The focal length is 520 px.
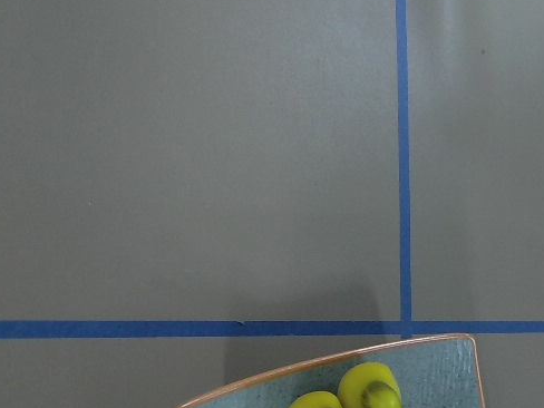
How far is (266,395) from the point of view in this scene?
293 mm

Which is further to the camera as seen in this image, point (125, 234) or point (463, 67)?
point (463, 67)

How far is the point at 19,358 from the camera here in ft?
0.992

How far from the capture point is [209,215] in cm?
35.5

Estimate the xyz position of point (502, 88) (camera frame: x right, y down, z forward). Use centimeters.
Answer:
(21.5, -10.8, 47.5)

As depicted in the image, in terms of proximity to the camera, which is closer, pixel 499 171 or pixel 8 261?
pixel 8 261

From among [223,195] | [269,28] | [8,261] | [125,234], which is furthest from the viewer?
[269,28]

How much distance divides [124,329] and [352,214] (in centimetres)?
18.3

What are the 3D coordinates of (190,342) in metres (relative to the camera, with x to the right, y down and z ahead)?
(-0.053, 0.090, 0.338)

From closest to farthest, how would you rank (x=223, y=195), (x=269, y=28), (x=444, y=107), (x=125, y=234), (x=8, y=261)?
(x=8, y=261) → (x=125, y=234) → (x=223, y=195) → (x=269, y=28) → (x=444, y=107)

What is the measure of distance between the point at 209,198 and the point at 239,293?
6.8 centimetres

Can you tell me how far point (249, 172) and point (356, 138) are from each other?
9.6cm

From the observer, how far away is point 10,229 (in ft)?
1.017

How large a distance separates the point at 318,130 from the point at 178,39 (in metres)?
0.121

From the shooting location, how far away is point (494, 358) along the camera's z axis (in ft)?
1.397

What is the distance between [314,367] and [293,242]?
0.325 feet

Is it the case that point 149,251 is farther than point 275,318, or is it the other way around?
point 275,318

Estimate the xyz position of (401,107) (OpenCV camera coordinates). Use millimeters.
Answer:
(109, -81, 429)

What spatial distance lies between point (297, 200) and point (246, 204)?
3.9 cm

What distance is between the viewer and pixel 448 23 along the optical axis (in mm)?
462

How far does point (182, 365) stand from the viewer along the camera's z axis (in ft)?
1.094

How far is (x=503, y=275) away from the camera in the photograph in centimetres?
44.3

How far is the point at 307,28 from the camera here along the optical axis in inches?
15.98
